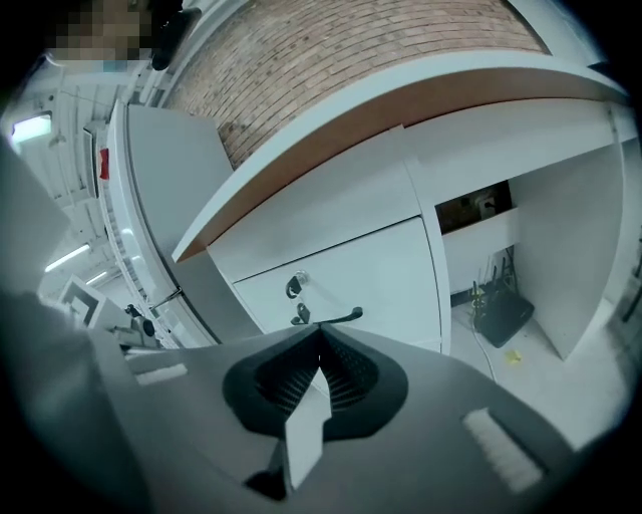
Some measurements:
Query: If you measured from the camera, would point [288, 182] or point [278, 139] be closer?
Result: Point [278, 139].
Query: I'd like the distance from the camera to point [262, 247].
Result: 19.3 centimetres.
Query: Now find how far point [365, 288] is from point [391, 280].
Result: 3.1 centimetres.
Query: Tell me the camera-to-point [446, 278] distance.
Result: 13.6 centimetres.
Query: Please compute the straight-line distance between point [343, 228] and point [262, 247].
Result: 11.0 centimetres.
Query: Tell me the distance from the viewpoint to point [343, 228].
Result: 15.2 centimetres.
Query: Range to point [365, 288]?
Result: 17.1 centimetres.
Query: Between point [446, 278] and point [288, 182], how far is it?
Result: 19.6 centimetres.
